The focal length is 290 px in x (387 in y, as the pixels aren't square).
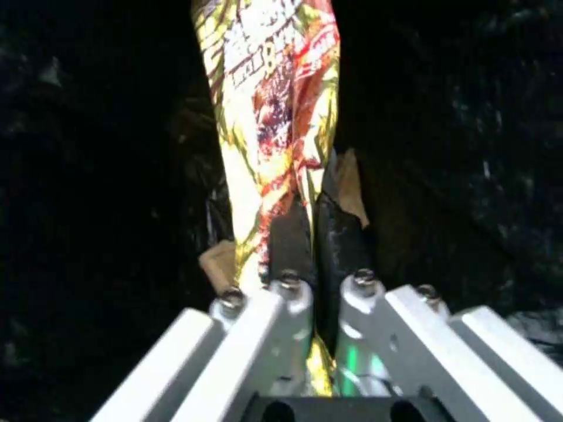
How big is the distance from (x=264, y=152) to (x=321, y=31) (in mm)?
52

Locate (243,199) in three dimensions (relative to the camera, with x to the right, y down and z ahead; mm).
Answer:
(-20, -5, 146)

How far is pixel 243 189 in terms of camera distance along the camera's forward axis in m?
0.147

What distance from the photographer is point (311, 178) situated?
0.133m

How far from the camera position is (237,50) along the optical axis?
150 mm

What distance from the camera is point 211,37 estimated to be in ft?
0.509

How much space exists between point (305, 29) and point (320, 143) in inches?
1.71

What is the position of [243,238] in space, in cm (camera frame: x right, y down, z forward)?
(-1.9, 1.0, 14.4)

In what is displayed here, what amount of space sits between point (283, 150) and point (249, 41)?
0.048 m

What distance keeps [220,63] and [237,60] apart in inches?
0.40

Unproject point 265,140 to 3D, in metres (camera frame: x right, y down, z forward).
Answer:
(-0.009, -0.027, 0.144)

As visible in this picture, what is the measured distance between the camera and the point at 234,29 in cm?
15.0

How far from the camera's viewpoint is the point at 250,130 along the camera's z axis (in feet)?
0.481

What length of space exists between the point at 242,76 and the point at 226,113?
0.66 inches

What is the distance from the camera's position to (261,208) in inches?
5.59

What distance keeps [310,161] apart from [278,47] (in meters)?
0.047

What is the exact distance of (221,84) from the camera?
0.153 metres

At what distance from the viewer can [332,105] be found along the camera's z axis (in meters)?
0.134
